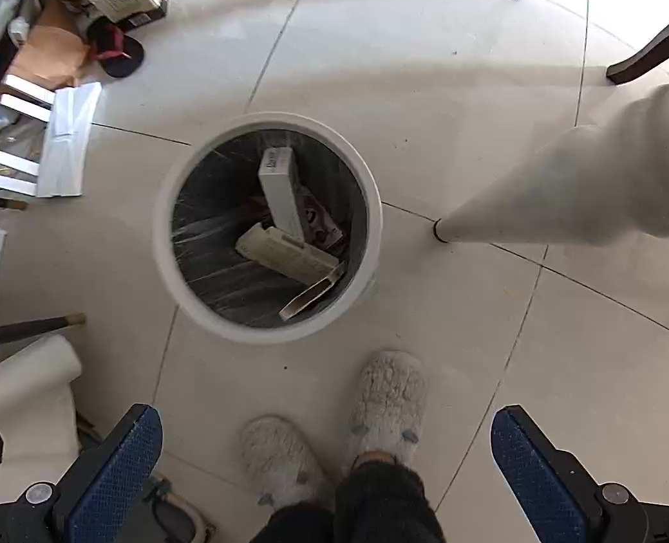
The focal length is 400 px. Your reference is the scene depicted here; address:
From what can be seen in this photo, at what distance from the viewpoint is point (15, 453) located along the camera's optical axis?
454mm

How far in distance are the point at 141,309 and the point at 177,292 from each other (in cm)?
34.5

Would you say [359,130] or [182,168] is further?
[359,130]

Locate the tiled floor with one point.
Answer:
(458, 116)

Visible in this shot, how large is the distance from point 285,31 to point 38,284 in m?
0.76

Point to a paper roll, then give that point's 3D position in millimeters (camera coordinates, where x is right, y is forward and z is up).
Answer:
[7,392], at (-520, 449, -184)

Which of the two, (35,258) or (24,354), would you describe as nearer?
(24,354)

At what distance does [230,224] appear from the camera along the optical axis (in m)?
0.55

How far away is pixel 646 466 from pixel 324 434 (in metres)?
0.74

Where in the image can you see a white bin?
[269,226]

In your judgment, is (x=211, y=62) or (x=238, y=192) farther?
(x=211, y=62)

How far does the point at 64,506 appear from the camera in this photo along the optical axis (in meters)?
0.06

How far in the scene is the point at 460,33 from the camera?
641mm

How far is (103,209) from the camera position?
0.70 m

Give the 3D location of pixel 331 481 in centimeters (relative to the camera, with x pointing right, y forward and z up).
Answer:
(-0.3, 63.0, -36.9)

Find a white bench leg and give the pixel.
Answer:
(586, 193)

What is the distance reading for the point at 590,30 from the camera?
61.2 cm

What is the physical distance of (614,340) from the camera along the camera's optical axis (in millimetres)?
621

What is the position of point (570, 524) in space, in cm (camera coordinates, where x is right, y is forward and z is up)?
(5.1, 6.0, -5.2)

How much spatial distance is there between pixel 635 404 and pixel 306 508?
26.87 inches

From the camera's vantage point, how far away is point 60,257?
2.325ft
